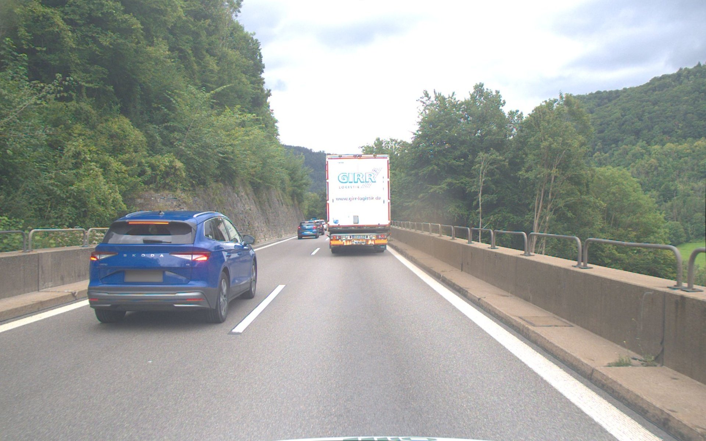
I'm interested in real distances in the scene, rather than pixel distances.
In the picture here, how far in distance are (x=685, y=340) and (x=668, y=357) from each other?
1.12 ft

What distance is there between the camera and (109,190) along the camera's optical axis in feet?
72.4

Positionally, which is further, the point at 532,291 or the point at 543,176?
the point at 543,176

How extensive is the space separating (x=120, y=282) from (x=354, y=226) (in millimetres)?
16413

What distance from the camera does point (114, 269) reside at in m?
6.95

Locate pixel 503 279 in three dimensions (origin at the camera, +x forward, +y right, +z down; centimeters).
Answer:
(1182, 288, 119)

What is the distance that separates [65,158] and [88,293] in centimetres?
1482

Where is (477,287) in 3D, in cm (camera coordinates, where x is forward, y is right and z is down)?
(1194, 239, 135)

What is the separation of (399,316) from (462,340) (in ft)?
6.16

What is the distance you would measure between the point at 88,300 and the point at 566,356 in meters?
5.49

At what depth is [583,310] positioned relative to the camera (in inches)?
309

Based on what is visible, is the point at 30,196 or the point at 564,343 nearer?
the point at 564,343

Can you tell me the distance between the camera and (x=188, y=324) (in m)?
7.51

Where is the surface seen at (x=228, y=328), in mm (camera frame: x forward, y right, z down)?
(8319, -1826, 1494)

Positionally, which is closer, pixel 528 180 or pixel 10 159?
pixel 10 159

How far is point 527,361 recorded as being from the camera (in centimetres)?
635

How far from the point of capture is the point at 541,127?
66.8 m

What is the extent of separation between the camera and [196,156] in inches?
1047

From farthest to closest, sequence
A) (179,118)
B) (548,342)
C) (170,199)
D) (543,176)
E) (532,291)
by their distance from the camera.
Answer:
1. (543,176)
2. (179,118)
3. (170,199)
4. (532,291)
5. (548,342)

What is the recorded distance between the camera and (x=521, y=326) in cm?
818

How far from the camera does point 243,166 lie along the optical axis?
34982mm

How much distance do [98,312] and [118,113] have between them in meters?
19.9

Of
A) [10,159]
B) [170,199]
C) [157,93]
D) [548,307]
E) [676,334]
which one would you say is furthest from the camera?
[157,93]
